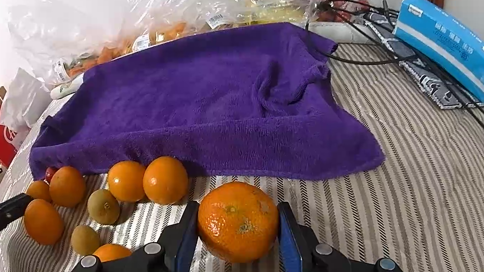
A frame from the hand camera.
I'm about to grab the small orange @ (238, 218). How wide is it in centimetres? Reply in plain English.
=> A gripper closing on the small orange @ (238, 218) needs an opening of about 3.9 centimeters.
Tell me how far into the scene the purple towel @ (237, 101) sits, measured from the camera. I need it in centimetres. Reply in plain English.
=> The purple towel @ (237, 101) sits 20.4 centimeters from the camera.
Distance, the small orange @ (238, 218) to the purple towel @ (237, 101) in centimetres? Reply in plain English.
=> As the crow flies, the small orange @ (238, 218) to the purple towel @ (237, 101) is 13.3 centimeters.
